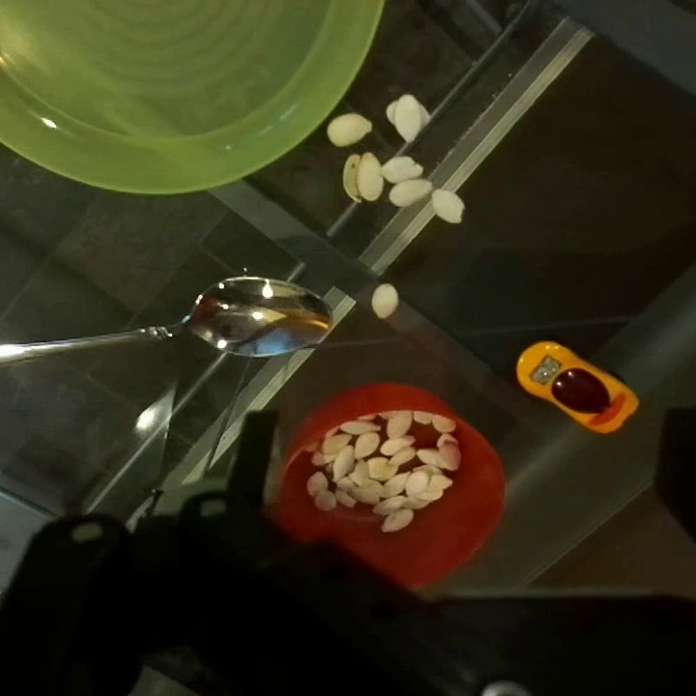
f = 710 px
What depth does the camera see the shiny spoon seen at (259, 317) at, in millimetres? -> Roughly 329mm
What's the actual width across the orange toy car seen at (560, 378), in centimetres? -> Roughly 2.8cm
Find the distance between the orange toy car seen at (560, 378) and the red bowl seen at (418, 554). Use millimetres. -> Roughly 129mm
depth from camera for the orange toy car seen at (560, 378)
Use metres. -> Roughly 0.371m
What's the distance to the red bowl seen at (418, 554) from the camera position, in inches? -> Roughly 16.0in
